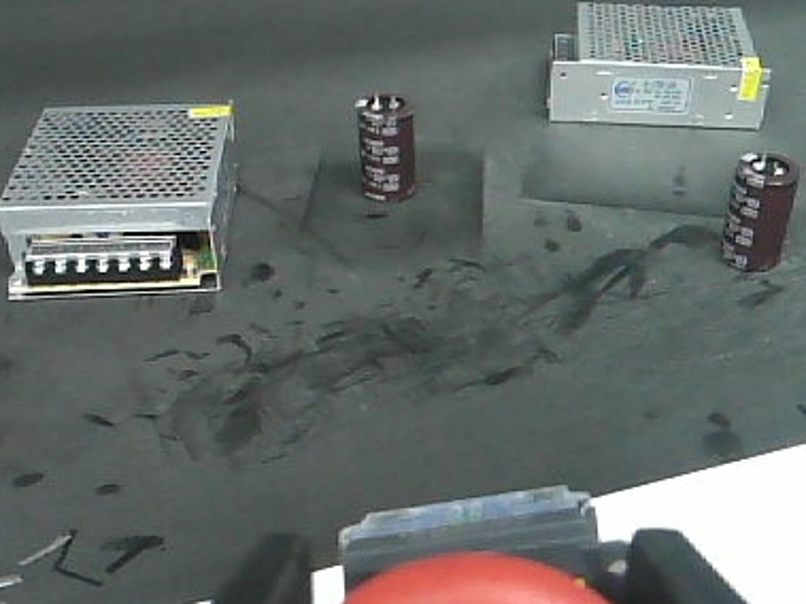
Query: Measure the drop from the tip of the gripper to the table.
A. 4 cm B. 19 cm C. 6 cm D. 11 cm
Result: B. 19 cm
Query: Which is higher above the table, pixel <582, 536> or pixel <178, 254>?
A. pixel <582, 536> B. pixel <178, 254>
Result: A. pixel <582, 536>
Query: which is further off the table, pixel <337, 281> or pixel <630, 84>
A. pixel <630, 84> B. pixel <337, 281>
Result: A. pixel <630, 84>
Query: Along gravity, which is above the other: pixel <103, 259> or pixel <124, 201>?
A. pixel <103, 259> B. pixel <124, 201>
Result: B. pixel <124, 201>
